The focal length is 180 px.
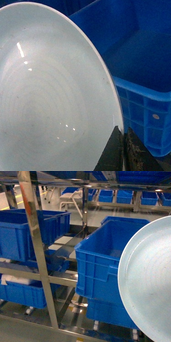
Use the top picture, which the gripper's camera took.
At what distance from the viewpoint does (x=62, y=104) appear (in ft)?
0.453

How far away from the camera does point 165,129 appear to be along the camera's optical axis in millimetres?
265

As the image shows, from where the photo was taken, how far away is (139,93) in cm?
23.1

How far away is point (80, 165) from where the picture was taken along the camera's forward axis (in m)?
0.130

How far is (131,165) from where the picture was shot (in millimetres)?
76

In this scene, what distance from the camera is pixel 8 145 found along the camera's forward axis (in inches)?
7.05

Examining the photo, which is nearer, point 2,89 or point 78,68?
point 78,68

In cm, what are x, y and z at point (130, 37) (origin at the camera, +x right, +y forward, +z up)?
(16.5, 65.4, 17.5)

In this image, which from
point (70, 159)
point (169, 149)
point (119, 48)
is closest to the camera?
point (70, 159)

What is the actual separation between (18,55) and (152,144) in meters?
0.265

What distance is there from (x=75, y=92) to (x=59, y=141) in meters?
0.041

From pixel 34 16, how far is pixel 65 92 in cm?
5.7

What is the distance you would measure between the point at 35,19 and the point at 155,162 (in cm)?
12.0

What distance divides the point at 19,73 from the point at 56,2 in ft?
2.412

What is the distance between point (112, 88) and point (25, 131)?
10.3 centimetres

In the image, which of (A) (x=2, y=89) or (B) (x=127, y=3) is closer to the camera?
(A) (x=2, y=89)

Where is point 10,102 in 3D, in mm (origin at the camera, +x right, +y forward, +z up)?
(-69, 176, -16)

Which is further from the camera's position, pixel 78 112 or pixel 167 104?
pixel 167 104

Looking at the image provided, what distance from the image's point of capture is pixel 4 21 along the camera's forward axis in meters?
0.147

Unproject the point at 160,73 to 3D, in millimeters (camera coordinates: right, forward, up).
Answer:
(210, 494, 34)

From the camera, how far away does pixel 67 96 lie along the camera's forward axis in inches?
5.35

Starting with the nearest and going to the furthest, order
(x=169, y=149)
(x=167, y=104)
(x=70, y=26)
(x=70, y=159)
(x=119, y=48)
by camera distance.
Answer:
(x=70, y=26) → (x=70, y=159) → (x=167, y=104) → (x=169, y=149) → (x=119, y=48)

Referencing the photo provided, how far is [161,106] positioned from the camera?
229mm
